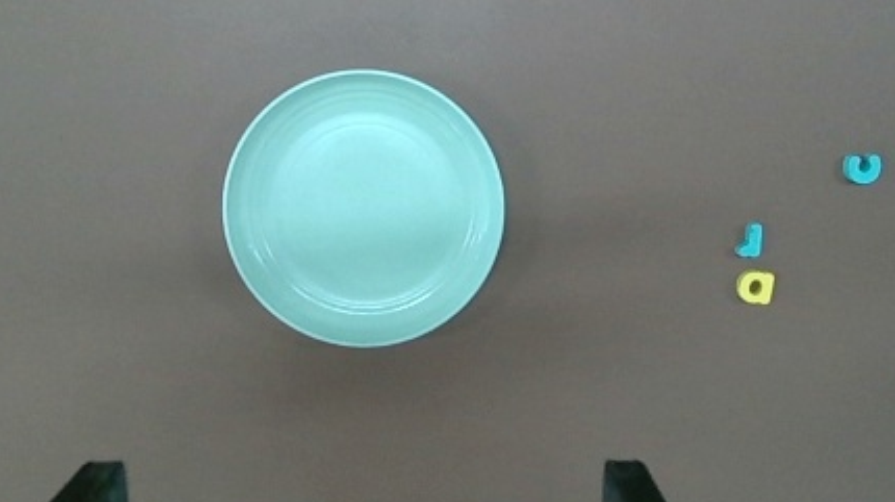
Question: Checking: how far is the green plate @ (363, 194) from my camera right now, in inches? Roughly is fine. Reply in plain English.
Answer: In this image, the depth of the green plate @ (363, 194) is roughly 23 inches.

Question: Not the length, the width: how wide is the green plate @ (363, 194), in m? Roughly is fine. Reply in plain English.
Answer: For the green plate @ (363, 194), the width is 0.20 metres.

